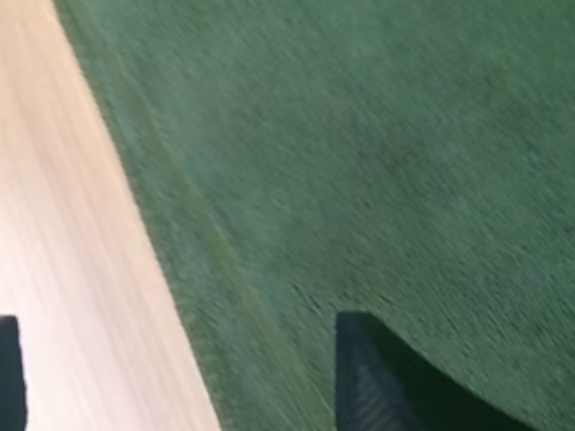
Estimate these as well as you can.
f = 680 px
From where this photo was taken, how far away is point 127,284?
about 22.9 centimeters
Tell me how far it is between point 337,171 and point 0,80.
about 13.5 centimeters
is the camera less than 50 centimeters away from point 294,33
yes
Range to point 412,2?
about 19.3 centimeters
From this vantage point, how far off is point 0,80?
about 24.5 centimeters
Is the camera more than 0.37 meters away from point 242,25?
no
